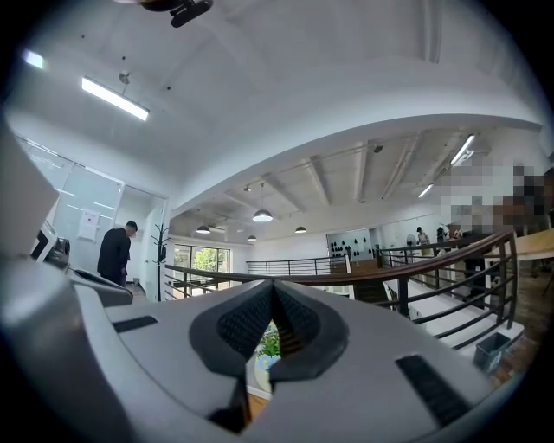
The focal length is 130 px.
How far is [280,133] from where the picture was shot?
1.375m

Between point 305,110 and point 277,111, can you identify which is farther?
point 277,111

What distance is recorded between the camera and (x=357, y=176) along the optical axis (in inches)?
164.37

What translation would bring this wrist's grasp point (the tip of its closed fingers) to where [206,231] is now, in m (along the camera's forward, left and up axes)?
(4.714, 2.726, -0.462)

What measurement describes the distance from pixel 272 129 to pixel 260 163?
0.518m

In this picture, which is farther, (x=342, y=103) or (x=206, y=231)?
(x=206, y=231)

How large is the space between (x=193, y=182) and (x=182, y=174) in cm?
99.0

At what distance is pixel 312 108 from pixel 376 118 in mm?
734

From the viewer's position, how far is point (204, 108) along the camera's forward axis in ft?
6.214

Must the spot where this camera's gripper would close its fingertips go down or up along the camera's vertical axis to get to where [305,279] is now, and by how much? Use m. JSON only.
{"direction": "down", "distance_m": 0.425}

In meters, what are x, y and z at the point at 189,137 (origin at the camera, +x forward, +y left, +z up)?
(2.406, 1.988, 1.871)

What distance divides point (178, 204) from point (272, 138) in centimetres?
232.3

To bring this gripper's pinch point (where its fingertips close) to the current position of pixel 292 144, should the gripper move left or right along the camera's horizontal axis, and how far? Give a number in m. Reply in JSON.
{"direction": "right", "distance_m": 0.176}

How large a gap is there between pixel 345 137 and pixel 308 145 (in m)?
0.377

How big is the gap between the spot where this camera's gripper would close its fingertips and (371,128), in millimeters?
1505

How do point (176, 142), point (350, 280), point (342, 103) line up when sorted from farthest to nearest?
point (176, 142), point (342, 103), point (350, 280)

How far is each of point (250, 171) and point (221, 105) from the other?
1.744m

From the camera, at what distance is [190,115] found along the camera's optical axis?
1937 mm

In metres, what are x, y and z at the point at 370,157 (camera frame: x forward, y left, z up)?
(3.259, -2.888, 1.839)

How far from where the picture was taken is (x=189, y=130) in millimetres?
2241

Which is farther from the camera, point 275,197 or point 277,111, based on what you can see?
point 275,197

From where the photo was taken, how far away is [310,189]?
5.211 metres

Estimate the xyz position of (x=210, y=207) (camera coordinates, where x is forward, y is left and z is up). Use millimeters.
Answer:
(5762, 3035, 525)

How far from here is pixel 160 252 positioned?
6.388ft

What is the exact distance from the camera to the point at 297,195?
5645mm

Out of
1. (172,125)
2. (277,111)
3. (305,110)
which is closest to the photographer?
(305,110)

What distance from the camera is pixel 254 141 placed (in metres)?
1.579
